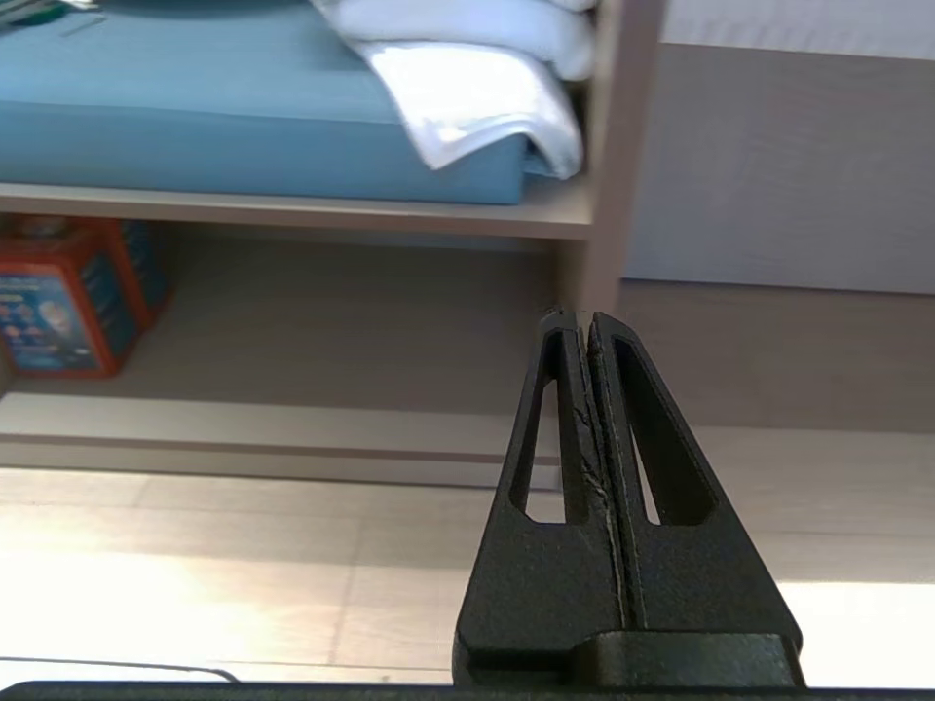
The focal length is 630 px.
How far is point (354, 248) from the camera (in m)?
1.153
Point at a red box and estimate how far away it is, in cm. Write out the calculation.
Position in the image: (46, 283)
Edge pixels: (25, 238), (80, 377)
Size in the image = √((80 − 25)² + (377 − 238)²) = 149 px
Actual size ≈ 19.8 cm
Depth = focal length × actual size ÷ size in the image = 630 × 19.8 ÷ 149 = 83.7 cm
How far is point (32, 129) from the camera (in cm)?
57.6
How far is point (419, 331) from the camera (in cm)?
100.4
